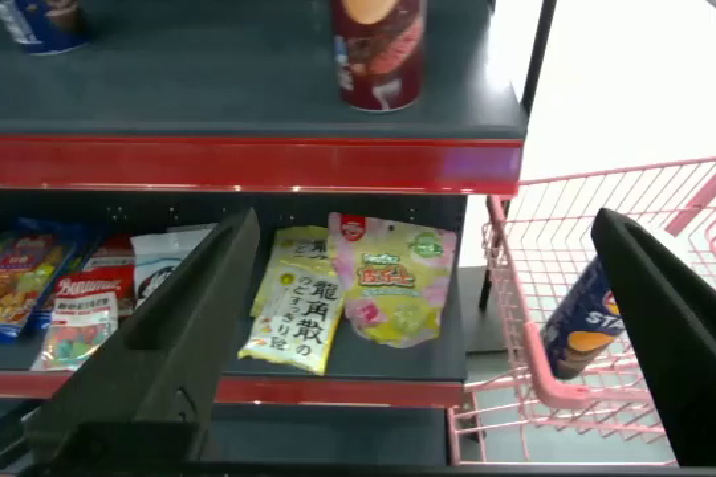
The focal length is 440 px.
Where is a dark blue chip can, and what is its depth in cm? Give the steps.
Pixel: (580, 329)
Edges: (561, 302), (606, 347)
Size in the image = √((606 − 561)² + (347 − 302)²) = 64 px
Physical size ≈ 6.6 cm
Distance from the camera = focal length × physical size / size in the image = 440 × 6.6 / 64 = 45.4 cm
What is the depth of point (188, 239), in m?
0.73
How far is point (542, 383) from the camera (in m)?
0.40
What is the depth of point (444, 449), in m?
0.93
